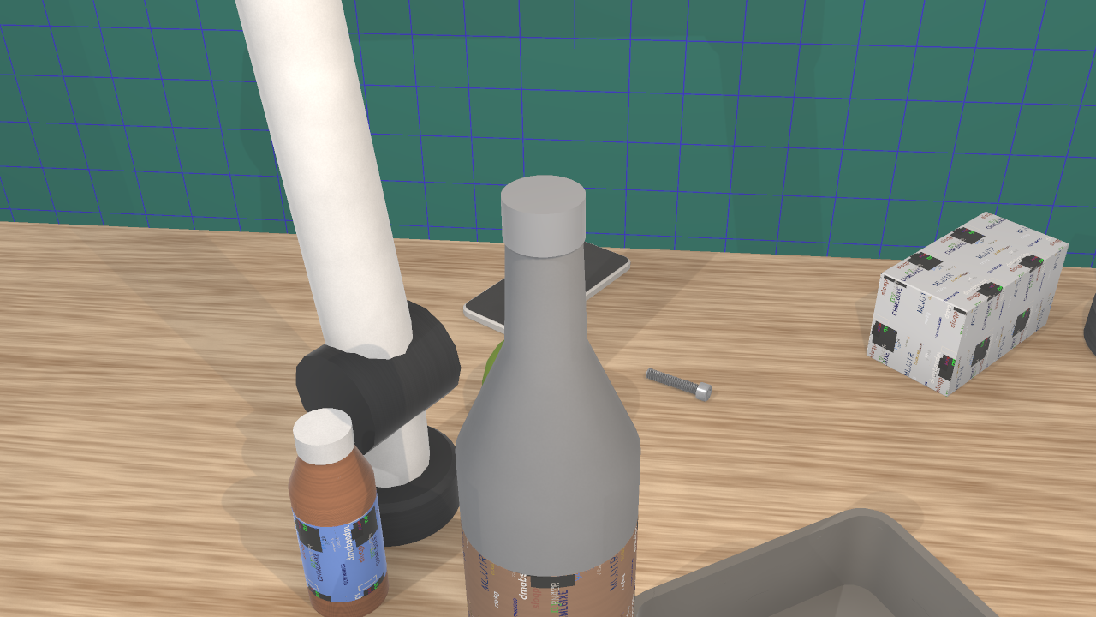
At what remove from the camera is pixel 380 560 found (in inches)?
23.75

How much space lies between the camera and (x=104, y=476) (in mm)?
709

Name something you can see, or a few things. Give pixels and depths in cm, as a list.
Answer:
- bolt (681, 384): 76.9 cm
- box (965, 301): 73.6 cm

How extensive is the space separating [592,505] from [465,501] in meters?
0.055

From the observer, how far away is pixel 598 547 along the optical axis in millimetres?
431

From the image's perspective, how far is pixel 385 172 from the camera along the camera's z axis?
1.173 meters

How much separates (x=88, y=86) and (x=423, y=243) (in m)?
0.463

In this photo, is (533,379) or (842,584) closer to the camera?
(533,379)

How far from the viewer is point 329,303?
0.585m

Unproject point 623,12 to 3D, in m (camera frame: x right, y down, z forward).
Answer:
(0.073, -0.286, 1.048)

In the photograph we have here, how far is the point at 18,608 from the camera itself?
2.024ft

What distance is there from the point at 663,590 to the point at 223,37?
80.1 centimetres

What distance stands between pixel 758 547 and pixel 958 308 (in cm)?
26.2

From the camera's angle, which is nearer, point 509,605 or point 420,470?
point 509,605

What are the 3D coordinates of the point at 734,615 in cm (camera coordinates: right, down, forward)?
(10.0, 16.5, 58.5)

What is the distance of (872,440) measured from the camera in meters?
0.729

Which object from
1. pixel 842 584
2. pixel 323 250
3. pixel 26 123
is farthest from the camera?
pixel 26 123

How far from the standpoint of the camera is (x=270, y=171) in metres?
1.188
